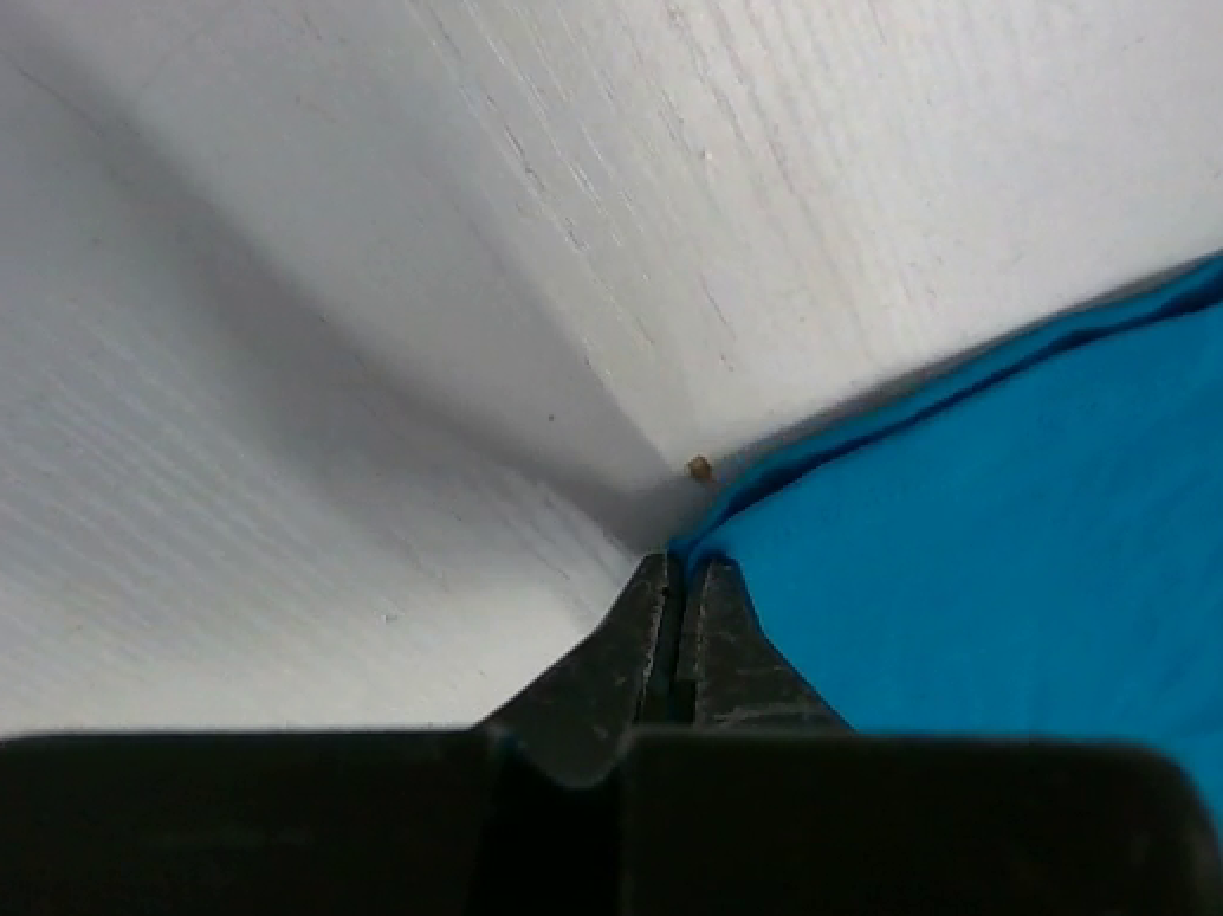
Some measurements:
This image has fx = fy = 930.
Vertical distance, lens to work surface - 0.105 meters
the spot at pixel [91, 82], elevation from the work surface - 0.000 meters
